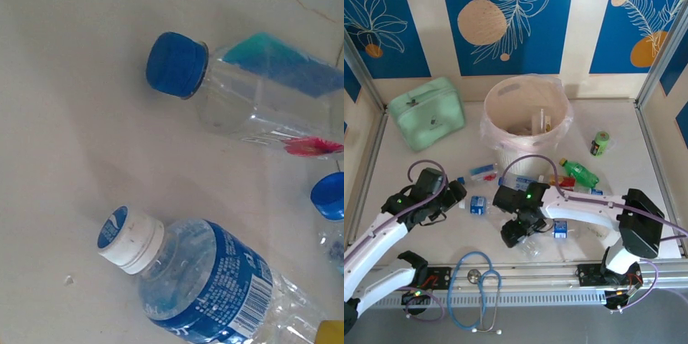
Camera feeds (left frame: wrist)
The sideways correction needed to align the end effector with the white-capped bottle near (209, 294) is 2.6 cm to the right.
The range from the camera to the white-capped bottle near (209, 294) is 16.9 cm.
